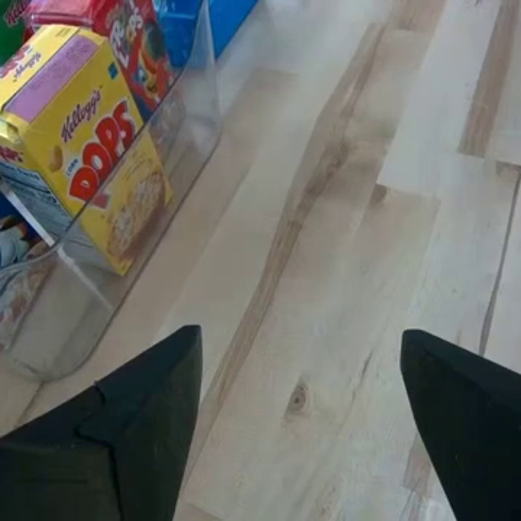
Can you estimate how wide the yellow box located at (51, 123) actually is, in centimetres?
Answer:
My estimate is 7.9 cm.
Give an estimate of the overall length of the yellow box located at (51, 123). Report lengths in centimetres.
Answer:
around 12.3 cm
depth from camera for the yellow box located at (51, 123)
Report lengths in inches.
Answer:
About 8.3 in from the camera.
